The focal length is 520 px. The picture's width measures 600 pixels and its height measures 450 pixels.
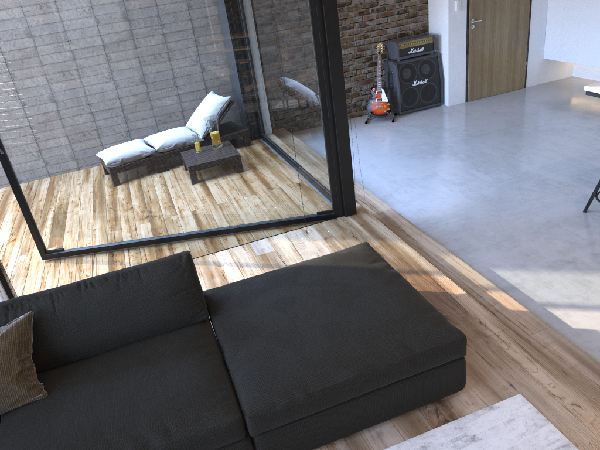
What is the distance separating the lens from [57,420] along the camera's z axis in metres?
2.07

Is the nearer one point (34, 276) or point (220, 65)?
point (220, 65)

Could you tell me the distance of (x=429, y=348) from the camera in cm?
221

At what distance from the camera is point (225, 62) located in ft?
11.8

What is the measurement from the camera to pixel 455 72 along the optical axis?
6.96 m

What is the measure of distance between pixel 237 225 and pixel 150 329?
182cm

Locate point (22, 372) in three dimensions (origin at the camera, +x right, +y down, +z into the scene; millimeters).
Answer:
(-1174, 590, 2198)

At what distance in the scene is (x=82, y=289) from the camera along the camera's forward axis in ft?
7.84

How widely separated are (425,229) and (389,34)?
3.76m

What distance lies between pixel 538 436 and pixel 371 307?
866mm

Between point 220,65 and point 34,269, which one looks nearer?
point 220,65

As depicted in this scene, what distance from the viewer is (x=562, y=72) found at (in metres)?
7.54

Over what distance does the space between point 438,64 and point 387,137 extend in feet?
4.92

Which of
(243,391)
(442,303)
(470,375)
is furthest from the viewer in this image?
(442,303)

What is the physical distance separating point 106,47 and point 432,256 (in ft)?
8.72

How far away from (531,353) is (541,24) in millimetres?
6086

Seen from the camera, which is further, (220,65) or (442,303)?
(220,65)

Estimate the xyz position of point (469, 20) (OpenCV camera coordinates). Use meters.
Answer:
(2.18, -2.74, 6.71)

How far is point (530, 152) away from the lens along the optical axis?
5.33 meters

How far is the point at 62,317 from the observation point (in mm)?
2355

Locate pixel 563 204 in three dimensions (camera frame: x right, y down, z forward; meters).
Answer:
(2.17, -0.23, 4.26)

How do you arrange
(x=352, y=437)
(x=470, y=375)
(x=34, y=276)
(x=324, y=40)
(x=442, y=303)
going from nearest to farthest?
(x=352, y=437) → (x=470, y=375) → (x=442, y=303) → (x=324, y=40) → (x=34, y=276)

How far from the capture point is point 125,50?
3.54m
